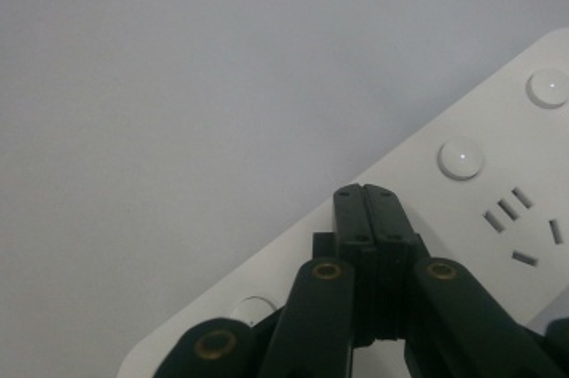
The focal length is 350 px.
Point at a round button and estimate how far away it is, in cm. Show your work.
Position in the image: (548, 84)
Opposite edges: (534, 74), (563, 102)
Size in pixels = sqrt((563 - 534)^2 + (102 - 74)^2) = 40 px
Actual size ≈ 1.4 cm
Distance = focal length * actual size / size in pixels = 350 * 1.4 / 40 = 12.2 cm
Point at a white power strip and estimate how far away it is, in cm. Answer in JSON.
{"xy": [524, 180], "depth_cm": 11.3}
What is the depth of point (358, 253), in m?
0.07
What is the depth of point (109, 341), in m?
0.13
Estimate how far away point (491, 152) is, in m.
0.12
